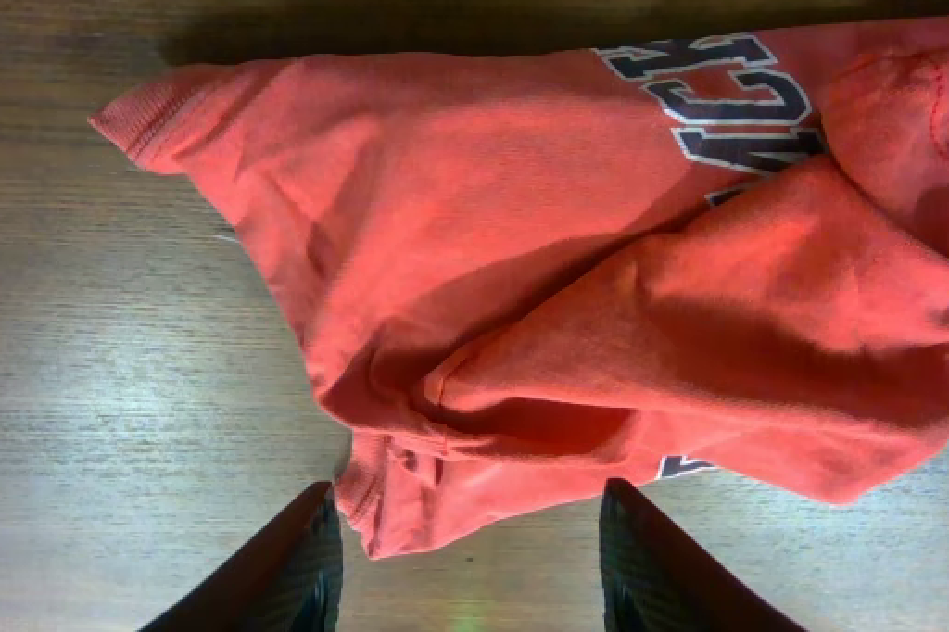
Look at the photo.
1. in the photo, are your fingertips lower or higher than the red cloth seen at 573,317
The fingertips are lower in the photo.
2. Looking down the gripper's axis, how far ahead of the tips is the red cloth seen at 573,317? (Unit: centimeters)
Looks like 8.5 cm.
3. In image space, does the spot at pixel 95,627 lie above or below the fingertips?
The spot at pixel 95,627 appears below the fingertips in the picture.
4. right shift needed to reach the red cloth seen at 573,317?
yes
